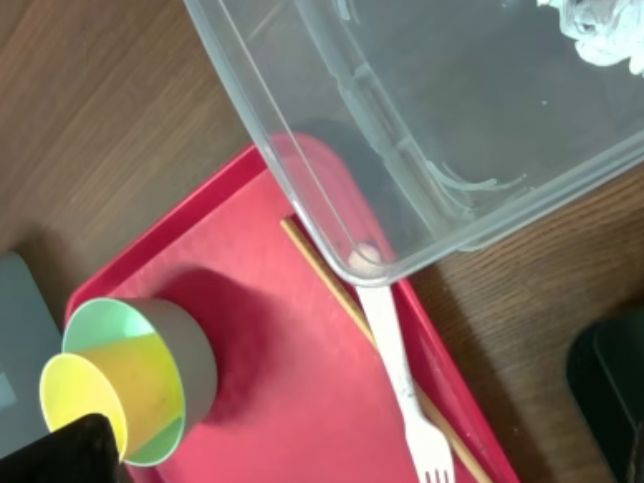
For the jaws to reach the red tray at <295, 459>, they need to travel 5.4 centimetres left, 21.3 centimetres down and 19.9 centimetres forward.
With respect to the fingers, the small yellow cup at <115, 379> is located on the left.
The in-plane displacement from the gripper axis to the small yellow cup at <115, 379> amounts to 14.7 centimetres left and 12.4 centimetres down.
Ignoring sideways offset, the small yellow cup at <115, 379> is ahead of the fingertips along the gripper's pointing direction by 17.1 centimetres.
